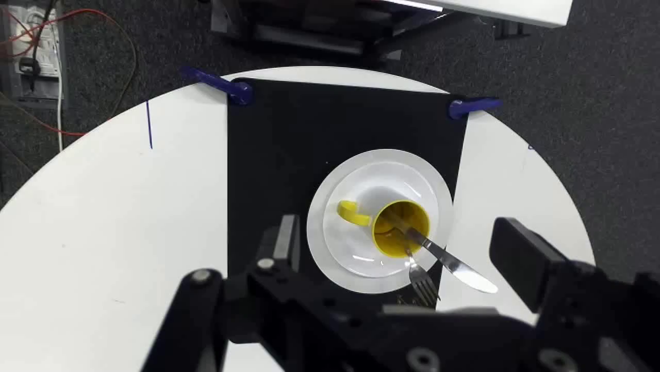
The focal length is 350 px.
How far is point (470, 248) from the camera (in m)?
0.628
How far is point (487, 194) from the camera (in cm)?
60.5
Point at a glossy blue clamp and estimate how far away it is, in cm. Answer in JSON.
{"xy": [461, 106], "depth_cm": 54.6}
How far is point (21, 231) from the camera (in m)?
0.496
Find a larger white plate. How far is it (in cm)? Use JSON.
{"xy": [363, 284], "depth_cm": 58.0}
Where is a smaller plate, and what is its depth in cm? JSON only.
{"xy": [356, 253], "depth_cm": 56.8}
